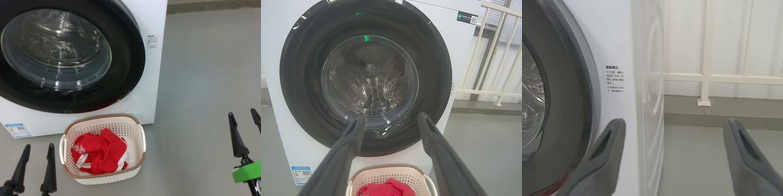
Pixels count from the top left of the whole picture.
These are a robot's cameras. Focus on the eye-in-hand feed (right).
<question>For the log: distance between the point at (576, 16) and the point at (573, 101), in centimeters? Number only.</question>
<answer>13.3</answer>
<question>As seen in the photo, which lies farther from the camera: the point at (581, 145) or the point at (765, 51)?</question>
<answer>point at (765, 51)</answer>
<question>Estimate how far from the lens the point at (573, 101) is. Answer in centimeters. Number only.</question>
<answer>40.4</answer>
<question>How much distance separates the camera from the point at (576, 16), in centimeters? Number only.</question>
<answer>40.3</answer>
<question>What's the depth of the point at (703, 157) in this frame, in centimeters? Number only.</question>
<answer>104.0</answer>
